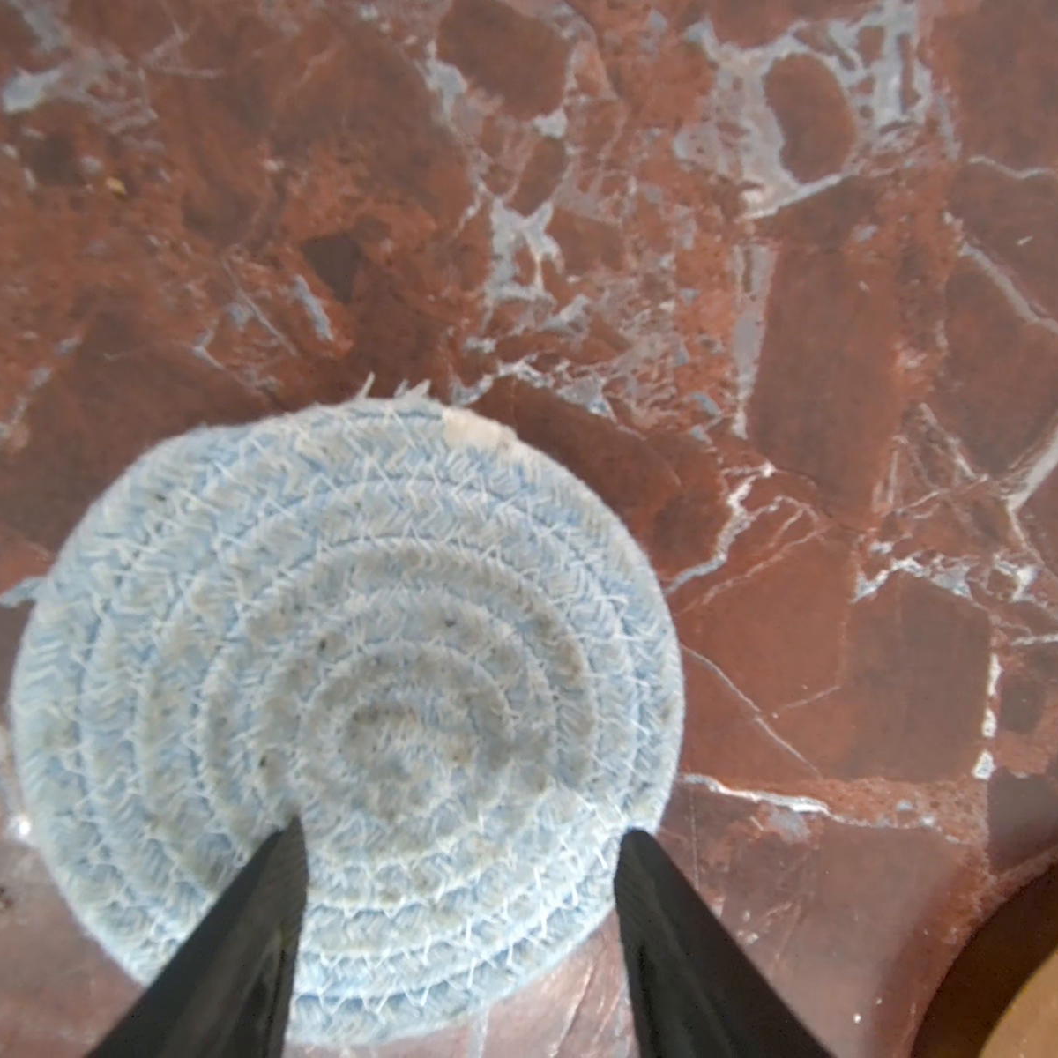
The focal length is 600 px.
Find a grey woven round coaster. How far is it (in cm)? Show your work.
Pixel: (348, 626)
Edges: (21, 786), (679, 661)
Apparent span = sqrt((679 - 21)**2 + (786 - 661)**2) = 670 px
Actual span ~ 10.6 cm
Depth = focal length * actual span / apparent span = 600 * 10.6 / 670 = 9.5 cm
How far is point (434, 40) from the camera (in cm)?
8.9
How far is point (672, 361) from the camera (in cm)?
10.4
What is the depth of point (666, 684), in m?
0.11
